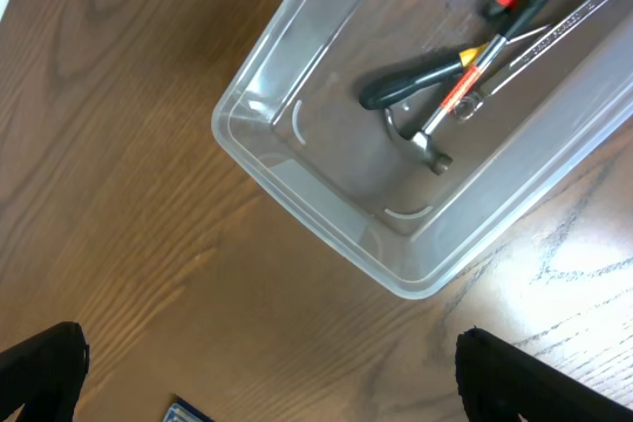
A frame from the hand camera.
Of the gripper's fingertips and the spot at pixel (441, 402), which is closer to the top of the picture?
the gripper's fingertips
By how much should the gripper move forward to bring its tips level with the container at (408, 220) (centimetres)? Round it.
22cm
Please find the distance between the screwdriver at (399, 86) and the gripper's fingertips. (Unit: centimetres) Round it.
26cm
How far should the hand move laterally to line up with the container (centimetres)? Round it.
right: 12cm
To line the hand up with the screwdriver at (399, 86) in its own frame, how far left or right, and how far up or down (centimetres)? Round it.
right: 10cm / up: 3cm
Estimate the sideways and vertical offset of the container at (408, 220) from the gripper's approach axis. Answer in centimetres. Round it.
right: 12cm / down: 8cm
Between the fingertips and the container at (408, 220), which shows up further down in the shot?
the fingertips
